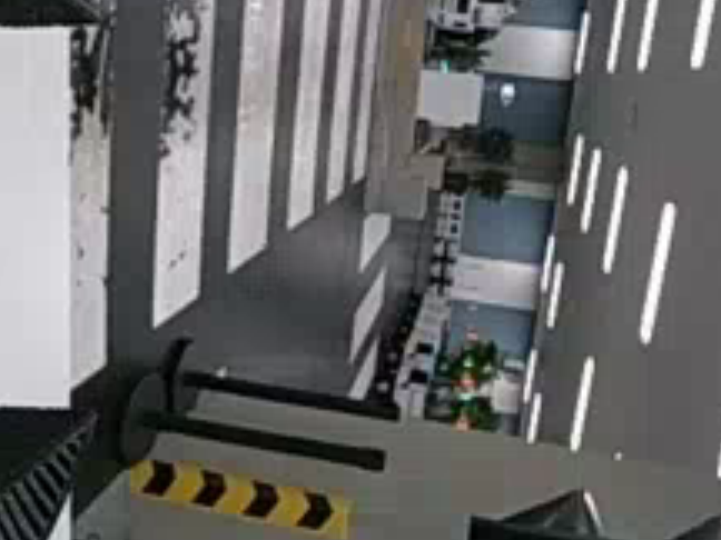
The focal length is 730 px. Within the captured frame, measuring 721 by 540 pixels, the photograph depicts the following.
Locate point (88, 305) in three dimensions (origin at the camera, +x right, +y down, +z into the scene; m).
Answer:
(-0.803, 0.101, 2.141)

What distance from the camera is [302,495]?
2.521 metres

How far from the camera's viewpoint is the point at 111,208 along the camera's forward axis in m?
2.191

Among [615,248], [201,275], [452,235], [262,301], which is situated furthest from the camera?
[452,235]

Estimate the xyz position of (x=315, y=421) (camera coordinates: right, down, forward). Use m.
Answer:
(-0.203, 0.671, 3.282)

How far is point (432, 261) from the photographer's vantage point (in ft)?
43.292

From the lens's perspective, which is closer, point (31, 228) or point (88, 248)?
point (31, 228)

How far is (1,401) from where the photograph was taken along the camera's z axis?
1.886 feet

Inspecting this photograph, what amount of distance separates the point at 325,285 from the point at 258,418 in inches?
93.54

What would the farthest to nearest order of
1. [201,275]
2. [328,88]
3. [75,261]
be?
1. [328,88]
2. [201,275]
3. [75,261]

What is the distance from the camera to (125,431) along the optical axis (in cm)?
247.1

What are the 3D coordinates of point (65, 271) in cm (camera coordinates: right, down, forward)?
(-25.8, 0.1, 63.1)

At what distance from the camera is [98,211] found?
210.9cm

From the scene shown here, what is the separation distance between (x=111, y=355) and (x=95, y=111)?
80.4 centimetres

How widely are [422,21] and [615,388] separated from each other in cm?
426.2

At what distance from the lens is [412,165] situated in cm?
795.1

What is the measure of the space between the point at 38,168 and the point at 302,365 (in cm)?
468.7

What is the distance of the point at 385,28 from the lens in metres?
6.345

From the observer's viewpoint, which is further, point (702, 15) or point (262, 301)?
point (702, 15)

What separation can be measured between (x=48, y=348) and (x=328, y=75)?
13.730 feet

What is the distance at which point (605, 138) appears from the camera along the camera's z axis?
10.020m

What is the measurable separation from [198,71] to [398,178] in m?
4.409
